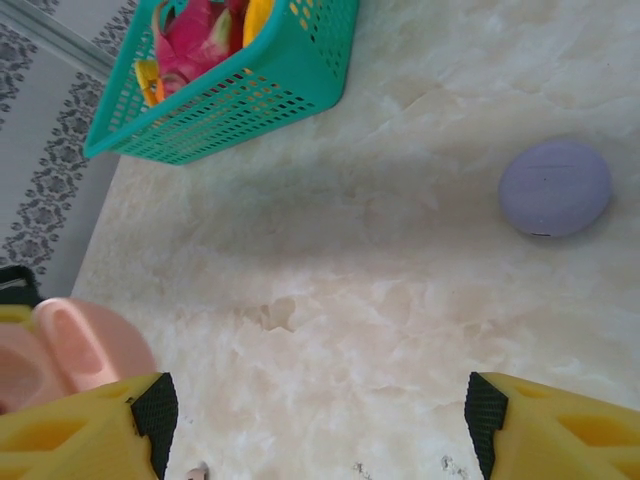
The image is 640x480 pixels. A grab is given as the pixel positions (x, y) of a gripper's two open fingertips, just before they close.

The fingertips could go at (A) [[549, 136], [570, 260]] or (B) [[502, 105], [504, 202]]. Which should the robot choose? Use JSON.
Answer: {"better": "A", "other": "finger_hits_object"}

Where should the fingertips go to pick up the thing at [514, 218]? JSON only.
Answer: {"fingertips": [[487, 226], [634, 158]]}

